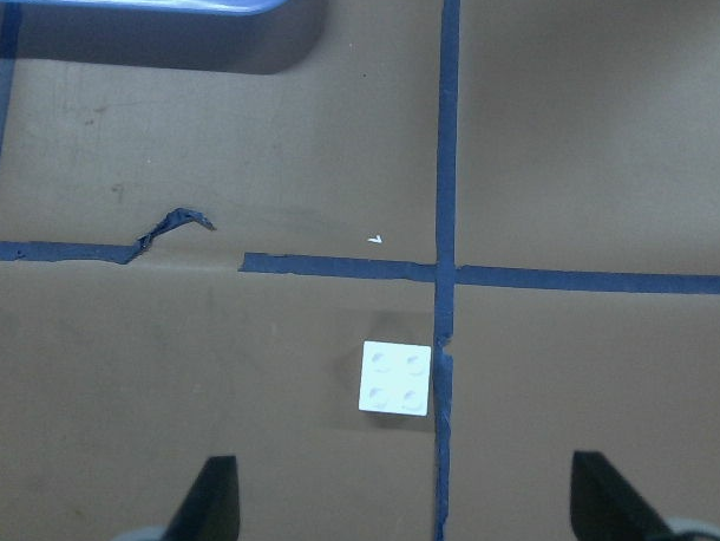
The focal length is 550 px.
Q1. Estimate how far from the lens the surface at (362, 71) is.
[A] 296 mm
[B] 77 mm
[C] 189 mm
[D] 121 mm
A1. [A]

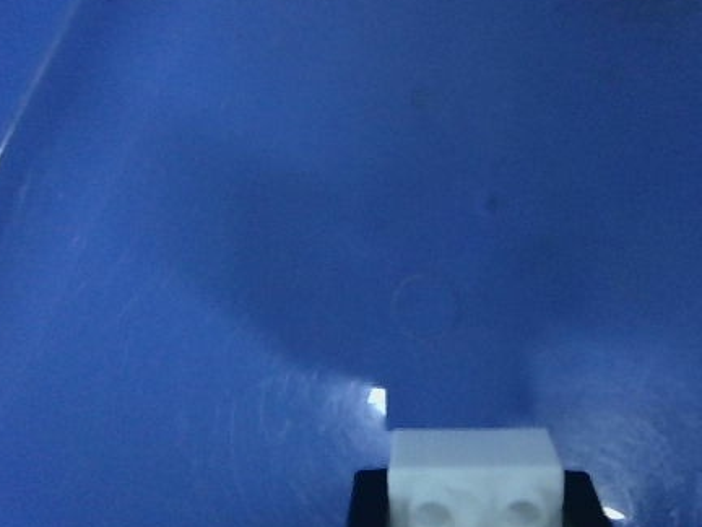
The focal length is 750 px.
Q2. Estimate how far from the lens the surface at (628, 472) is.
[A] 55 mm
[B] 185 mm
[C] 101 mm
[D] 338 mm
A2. [B]

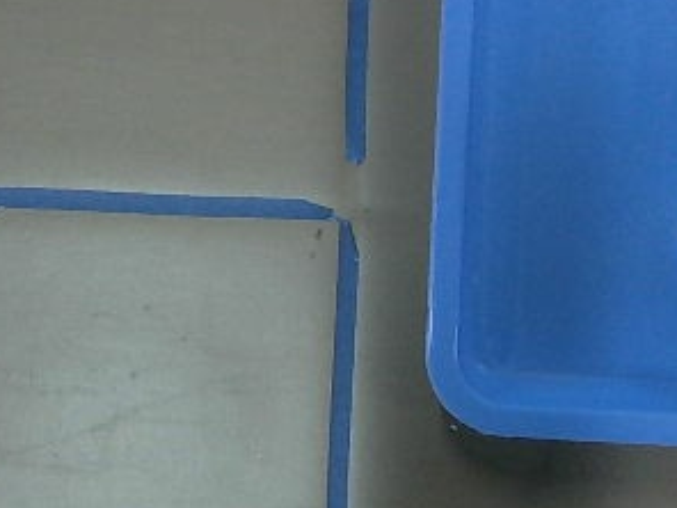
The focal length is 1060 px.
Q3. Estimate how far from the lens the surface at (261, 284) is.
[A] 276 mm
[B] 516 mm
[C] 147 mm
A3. [B]

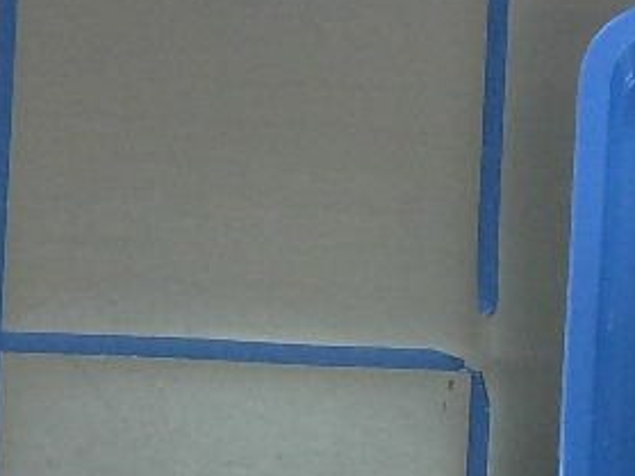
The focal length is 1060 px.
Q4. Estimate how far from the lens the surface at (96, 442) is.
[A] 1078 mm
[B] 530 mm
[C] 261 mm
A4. [B]

